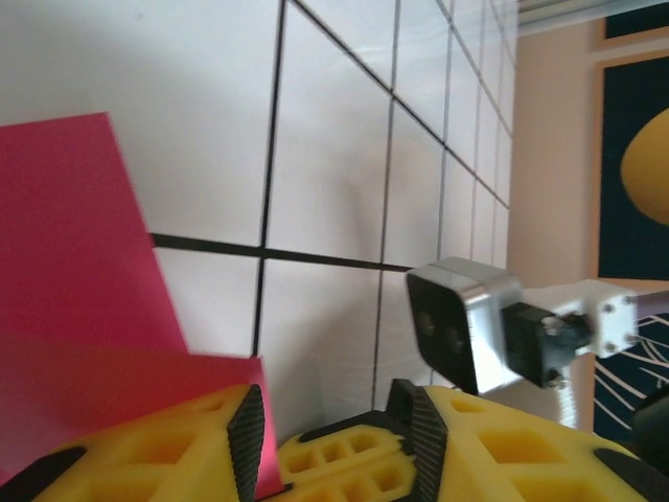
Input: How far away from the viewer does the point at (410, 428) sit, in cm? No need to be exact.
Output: 17 cm.
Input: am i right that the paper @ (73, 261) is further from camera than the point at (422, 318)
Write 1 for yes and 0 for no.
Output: 0
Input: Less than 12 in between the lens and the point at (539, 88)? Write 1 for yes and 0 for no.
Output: 0
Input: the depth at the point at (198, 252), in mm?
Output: 126 mm.
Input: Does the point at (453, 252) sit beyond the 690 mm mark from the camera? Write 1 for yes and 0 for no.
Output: 0
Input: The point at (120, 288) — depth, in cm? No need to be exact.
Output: 10 cm.
